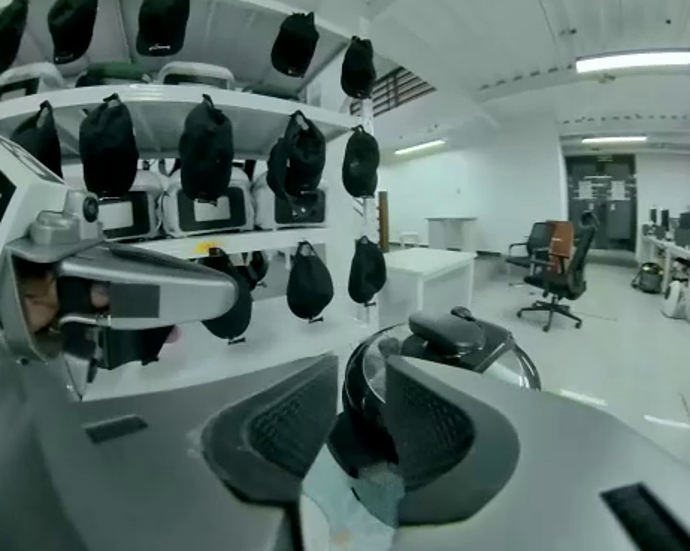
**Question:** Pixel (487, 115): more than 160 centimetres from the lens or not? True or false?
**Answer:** true

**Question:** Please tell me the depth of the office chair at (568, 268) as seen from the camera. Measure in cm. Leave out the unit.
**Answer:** 153.5

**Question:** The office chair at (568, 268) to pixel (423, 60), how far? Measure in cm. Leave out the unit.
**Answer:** 256.5

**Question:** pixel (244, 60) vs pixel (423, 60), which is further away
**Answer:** pixel (423, 60)

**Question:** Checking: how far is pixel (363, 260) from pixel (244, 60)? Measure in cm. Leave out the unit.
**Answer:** 111.7

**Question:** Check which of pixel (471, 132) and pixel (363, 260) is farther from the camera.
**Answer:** pixel (471, 132)

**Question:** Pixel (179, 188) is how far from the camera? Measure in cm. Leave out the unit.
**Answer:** 62.2

